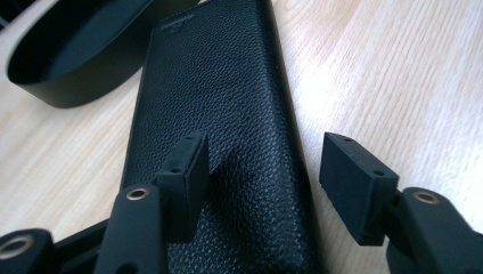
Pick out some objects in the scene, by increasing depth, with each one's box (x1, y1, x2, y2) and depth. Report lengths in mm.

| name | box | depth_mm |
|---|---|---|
| black leather case | [122, 0, 318, 273] | 147 |
| black round tray | [7, 0, 197, 107] | 258 |

